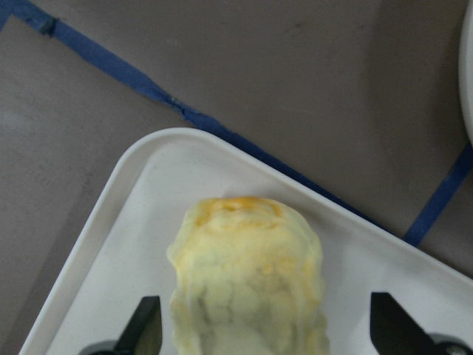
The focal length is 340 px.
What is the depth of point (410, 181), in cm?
18.3
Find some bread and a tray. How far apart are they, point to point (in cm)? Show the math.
Bread: at (245, 254), depth ≈ 14.1 cm
Tray: at (176, 166), depth ≈ 17.3 cm
Offset in the image plane ≈ 5.0 cm
Depth offset = 17.3 − 14.1 = 3.2 cm
Total distance = √(offset in the image plane² + depth offset²) = √(5.0² + 3.2²) = 5.9 cm
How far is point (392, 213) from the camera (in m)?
0.185
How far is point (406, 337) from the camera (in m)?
0.114
